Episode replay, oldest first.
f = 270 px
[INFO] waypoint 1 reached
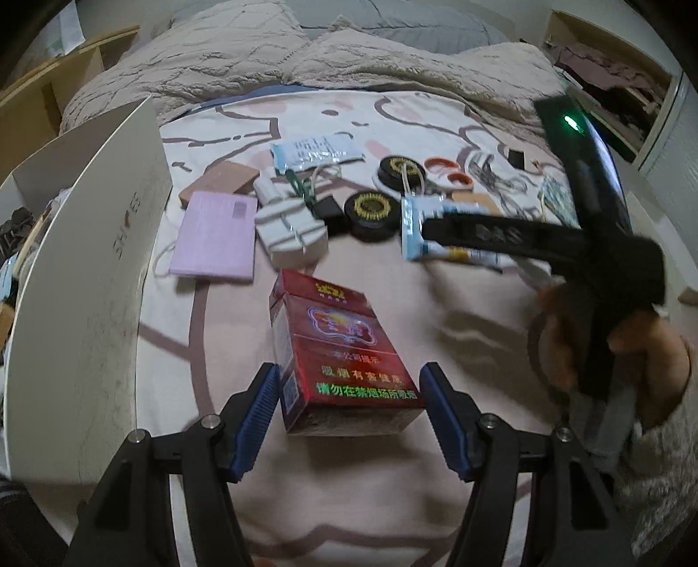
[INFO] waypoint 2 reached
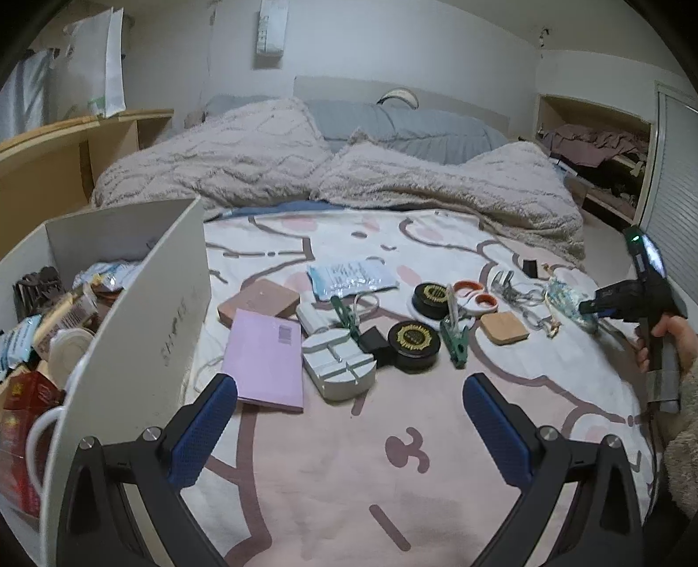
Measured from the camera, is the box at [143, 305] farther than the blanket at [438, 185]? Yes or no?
No
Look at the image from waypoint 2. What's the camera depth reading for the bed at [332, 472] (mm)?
Approximately 142 millimetres
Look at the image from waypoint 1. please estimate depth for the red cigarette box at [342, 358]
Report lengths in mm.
Approximately 109 millimetres
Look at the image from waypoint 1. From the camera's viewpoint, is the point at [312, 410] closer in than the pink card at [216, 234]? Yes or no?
Yes
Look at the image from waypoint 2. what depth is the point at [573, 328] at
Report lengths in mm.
Approximately 261 millimetres
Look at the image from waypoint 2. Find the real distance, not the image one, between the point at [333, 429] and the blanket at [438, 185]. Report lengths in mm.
Approximately 499 millimetres
